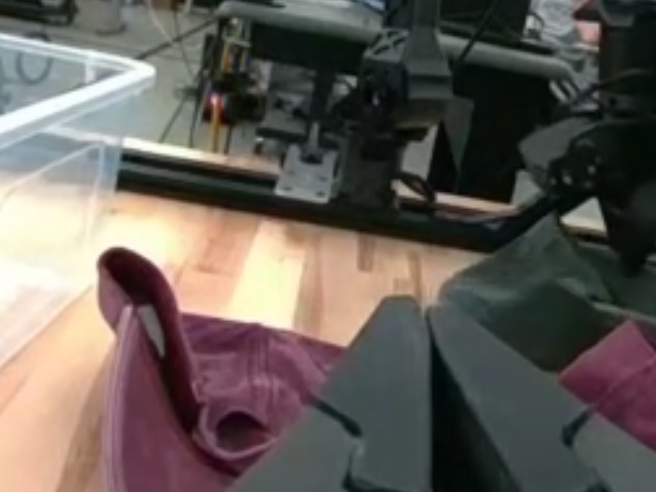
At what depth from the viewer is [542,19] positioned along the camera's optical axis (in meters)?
1.146

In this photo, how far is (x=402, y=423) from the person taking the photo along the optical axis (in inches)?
2.88

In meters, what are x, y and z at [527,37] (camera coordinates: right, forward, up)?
(0.278, 1.149, 0.291)

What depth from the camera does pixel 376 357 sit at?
0.289ft

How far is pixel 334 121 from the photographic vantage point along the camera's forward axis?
799 mm

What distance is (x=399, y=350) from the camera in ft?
0.293

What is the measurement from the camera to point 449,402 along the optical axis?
8.5cm

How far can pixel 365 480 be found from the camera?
0.063 meters

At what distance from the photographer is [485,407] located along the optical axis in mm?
78

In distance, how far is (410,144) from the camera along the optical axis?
2.641 ft
